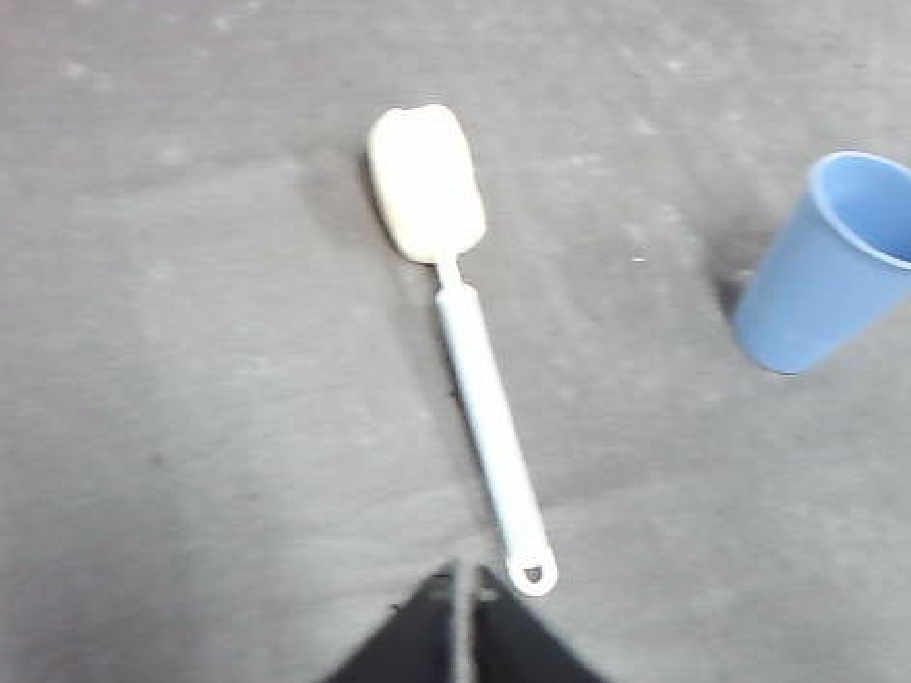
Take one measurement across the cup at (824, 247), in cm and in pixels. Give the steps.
Real size ≈ 7.1 cm
Endpoints: (795, 208), (876, 317)
Apparent size = √((876 − 795)² + (317 − 208)²) = 136 px
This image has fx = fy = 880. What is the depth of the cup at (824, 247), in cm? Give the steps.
Depth = focal length × real size / apparent size = 880 × 7.1 / 136 = 45.9 cm
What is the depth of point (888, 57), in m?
0.75
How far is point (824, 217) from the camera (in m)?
0.44
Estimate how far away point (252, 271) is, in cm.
45.6
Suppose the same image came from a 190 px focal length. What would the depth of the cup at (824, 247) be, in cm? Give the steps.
Depth = focal length × real size / apparent size = 190 × 7.1 / 136 = 9.9 cm
